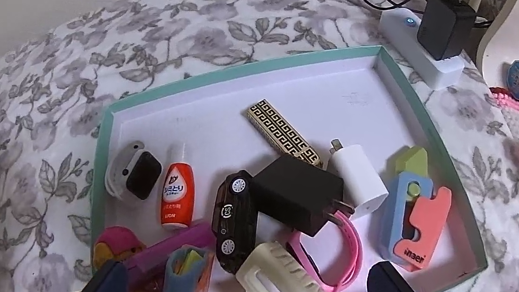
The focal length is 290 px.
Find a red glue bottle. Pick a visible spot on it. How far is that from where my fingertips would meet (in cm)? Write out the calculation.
Where the fingertips would meet: pixel (247, 257), depth ≈ 12.9 cm
Red glue bottle: pixel (178, 191), depth ≈ 22.1 cm
Forward = object depth - fingertip depth = 22.1 - 12.9 = 9.2 cm
Right of the fingertips ≈ -5.3 cm
Down from the fingertips ≈ -2.6 cm
Distance = sqrt(forward^2 + right^2 + down^2) = sqrt(9.2^2 + (-5.3)^2 + (-2.6)^2) = 10.9 cm
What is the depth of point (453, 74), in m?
0.241
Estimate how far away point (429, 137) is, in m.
0.213
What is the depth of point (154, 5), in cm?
40.1
